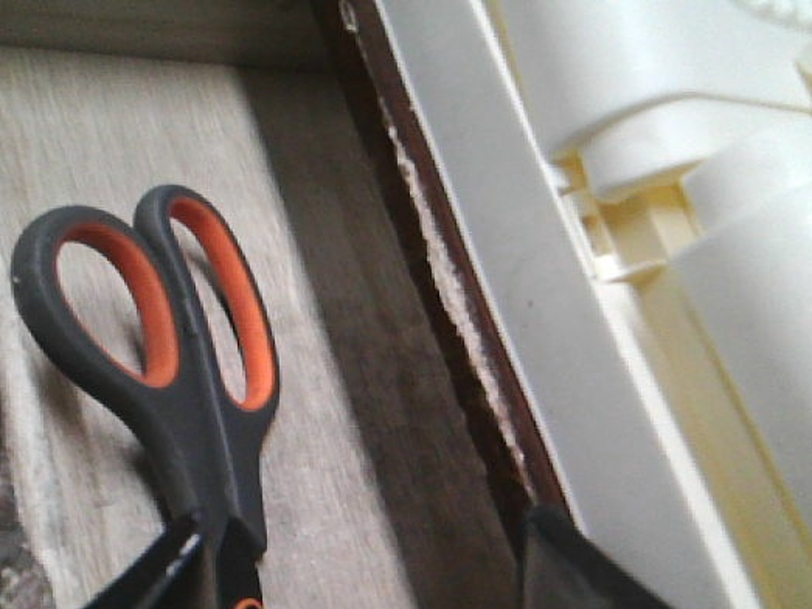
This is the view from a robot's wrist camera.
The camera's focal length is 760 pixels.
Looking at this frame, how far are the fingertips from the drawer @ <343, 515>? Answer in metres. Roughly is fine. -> 0.11
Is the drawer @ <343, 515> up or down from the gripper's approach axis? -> down
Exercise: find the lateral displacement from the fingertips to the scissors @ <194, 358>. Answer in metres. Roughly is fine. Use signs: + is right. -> -0.05
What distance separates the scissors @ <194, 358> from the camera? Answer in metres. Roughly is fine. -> 0.20
